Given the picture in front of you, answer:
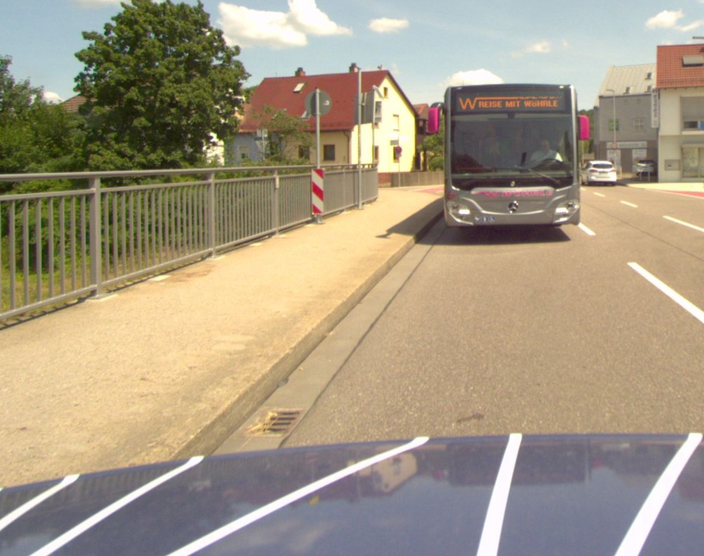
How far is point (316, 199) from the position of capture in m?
12.4

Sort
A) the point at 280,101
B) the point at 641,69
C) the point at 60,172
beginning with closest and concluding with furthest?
the point at 60,172, the point at 280,101, the point at 641,69

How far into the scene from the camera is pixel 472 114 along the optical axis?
9.19 metres

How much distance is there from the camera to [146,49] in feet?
97.2

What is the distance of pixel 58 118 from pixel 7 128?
16.2ft

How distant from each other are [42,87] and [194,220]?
3975 cm

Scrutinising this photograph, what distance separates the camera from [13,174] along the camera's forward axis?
3687 cm

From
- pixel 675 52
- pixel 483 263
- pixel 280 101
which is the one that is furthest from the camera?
pixel 280 101

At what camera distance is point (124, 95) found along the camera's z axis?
103 ft

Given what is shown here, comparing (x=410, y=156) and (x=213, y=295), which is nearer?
(x=213, y=295)

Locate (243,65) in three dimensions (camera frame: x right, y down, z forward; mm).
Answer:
(-6433, -13196, 34763)

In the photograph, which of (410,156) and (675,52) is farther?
(410,156)

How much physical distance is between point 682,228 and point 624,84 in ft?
157

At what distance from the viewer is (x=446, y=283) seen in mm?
7460

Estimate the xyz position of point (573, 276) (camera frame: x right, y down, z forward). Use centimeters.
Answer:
(307, 7, 706)

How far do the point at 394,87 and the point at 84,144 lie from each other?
69.9 ft

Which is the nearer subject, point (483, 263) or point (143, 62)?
point (483, 263)

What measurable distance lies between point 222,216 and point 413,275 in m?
3.01

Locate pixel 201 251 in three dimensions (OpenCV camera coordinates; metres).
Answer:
(-1.93, -0.42, 8.49)

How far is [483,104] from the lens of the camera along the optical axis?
9123 millimetres

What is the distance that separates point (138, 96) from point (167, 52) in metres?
4.88

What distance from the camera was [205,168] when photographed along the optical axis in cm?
3068

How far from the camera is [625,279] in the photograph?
6635mm
